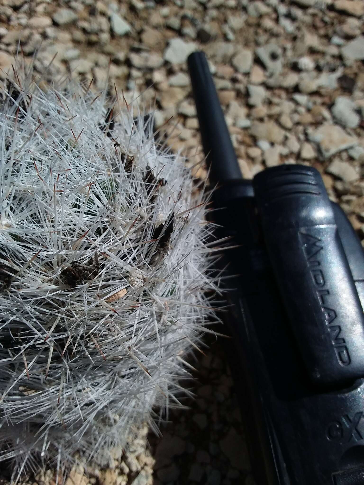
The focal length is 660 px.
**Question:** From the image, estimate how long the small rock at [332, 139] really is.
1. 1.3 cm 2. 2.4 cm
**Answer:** 2. 2.4 cm

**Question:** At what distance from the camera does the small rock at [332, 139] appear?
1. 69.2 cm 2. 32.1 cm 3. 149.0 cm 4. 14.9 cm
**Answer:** 2. 32.1 cm

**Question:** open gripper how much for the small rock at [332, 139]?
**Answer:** 1.6 cm

